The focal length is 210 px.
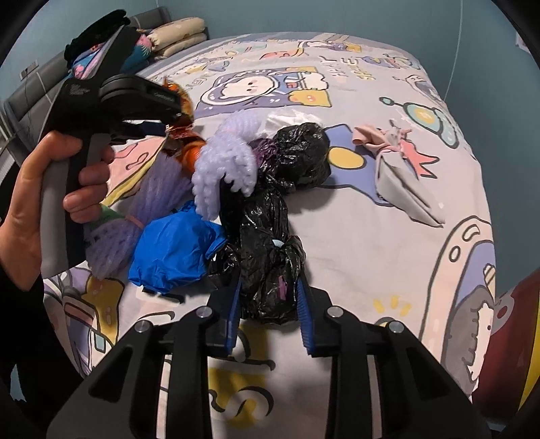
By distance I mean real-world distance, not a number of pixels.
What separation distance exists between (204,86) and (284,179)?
0.43 metres

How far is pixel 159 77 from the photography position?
60.9 cm

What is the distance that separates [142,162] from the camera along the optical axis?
0.26 m

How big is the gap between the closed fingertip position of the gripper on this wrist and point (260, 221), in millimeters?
36

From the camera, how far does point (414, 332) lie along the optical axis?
0.11 m

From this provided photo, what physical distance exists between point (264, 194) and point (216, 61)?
28.57 inches

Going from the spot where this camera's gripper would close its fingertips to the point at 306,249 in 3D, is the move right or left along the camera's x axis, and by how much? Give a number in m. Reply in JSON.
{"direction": "right", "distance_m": 0.027}

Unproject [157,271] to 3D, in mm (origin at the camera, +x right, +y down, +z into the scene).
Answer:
(-75, 35, 121)

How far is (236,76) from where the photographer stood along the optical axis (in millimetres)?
419

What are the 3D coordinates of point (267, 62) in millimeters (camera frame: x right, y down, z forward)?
(-5, -444, 465)

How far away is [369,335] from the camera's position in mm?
66

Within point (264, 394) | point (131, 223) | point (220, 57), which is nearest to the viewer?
point (264, 394)

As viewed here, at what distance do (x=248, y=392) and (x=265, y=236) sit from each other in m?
0.10

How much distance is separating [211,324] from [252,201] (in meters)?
0.09

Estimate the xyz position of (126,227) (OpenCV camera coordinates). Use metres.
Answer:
(-0.119, 0.007, 0.143)

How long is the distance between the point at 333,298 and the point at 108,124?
21.4cm

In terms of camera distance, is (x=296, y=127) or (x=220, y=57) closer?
(x=296, y=127)

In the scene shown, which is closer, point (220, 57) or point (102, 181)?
point (102, 181)

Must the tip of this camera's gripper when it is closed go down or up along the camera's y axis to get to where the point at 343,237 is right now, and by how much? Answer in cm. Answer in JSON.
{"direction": "up", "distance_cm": 2.3}

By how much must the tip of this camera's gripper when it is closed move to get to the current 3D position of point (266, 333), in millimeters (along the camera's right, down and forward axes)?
(-3, 37, -8)

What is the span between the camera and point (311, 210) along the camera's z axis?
176 millimetres

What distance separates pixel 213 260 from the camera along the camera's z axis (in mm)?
129

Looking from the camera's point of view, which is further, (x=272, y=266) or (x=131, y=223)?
(x=131, y=223)

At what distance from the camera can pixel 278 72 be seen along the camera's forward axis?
40.0cm

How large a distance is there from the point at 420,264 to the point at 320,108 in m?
0.26

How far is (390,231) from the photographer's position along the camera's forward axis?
0.510 feet

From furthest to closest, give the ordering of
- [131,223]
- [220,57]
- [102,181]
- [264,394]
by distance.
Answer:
[220,57], [131,223], [102,181], [264,394]
